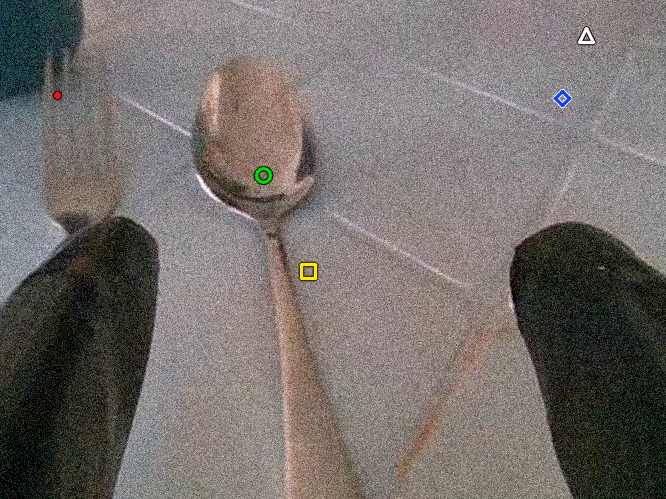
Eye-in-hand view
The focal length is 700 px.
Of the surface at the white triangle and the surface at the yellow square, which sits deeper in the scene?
The surface at the white triangle
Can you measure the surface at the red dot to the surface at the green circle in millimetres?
Around 98 millimeters
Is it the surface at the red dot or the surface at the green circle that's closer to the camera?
The surface at the green circle
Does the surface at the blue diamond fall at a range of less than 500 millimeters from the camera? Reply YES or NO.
YES
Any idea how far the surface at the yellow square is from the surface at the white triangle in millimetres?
Around 223 millimeters
